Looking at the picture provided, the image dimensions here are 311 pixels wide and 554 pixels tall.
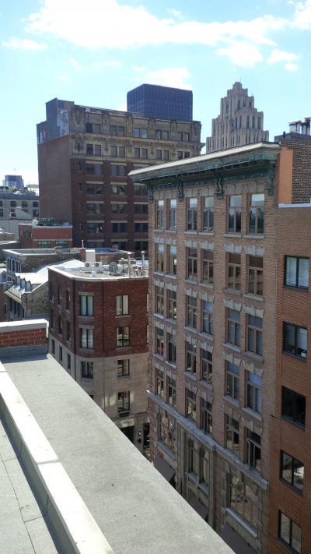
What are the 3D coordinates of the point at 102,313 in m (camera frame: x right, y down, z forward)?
(-5.50, 3.77, 52.12)

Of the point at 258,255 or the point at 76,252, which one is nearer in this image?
the point at 258,255

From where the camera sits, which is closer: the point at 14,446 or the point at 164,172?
the point at 14,446

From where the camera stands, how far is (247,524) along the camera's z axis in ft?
105

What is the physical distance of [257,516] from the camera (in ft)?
102

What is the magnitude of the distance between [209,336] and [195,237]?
7.13m

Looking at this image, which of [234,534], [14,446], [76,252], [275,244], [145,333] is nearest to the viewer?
[14,446]

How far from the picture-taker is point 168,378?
1681 inches

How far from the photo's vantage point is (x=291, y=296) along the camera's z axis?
87.5ft

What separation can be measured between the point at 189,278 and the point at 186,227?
12.4 ft

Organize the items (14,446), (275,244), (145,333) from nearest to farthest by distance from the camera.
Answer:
(14,446) < (275,244) < (145,333)

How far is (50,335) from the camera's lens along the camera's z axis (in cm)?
6250

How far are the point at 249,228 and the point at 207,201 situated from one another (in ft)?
18.6

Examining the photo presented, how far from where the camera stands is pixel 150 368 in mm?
45656

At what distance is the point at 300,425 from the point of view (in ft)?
87.3

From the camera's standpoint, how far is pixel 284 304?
27.2 metres

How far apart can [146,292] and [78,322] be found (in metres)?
7.89

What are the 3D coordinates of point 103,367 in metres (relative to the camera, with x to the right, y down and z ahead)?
(-5.55, 9.53, 53.38)

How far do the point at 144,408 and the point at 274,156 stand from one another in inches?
1426

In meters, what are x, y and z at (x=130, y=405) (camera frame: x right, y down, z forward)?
(-2.74, 13.89, 54.66)

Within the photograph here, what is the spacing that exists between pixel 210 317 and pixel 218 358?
2967 mm

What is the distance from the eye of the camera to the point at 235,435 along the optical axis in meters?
33.4

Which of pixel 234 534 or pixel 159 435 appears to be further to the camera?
pixel 159 435
